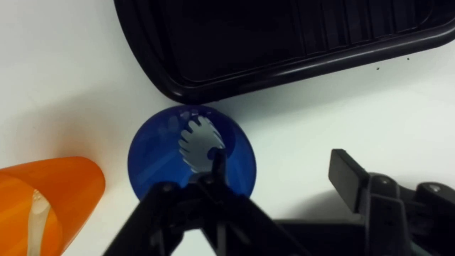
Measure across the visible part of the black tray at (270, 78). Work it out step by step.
Actual size ≈ 20.6 cm
Edges: (132, 52), (418, 52)
Size in pixels = 418 − 132 = 286 px
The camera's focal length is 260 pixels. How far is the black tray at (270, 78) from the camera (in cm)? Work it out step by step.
Distance from the camera = focal length × actual size / size in pixels = 260 × 20.6 / 286 = 18.7 cm
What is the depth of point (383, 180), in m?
0.121
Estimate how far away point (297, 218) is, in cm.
24.2
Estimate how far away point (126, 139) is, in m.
0.238
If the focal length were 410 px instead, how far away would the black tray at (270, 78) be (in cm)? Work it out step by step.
Distance from the camera = focal length × actual size / size in pixels = 410 × 20.6 / 286 = 29.5 cm
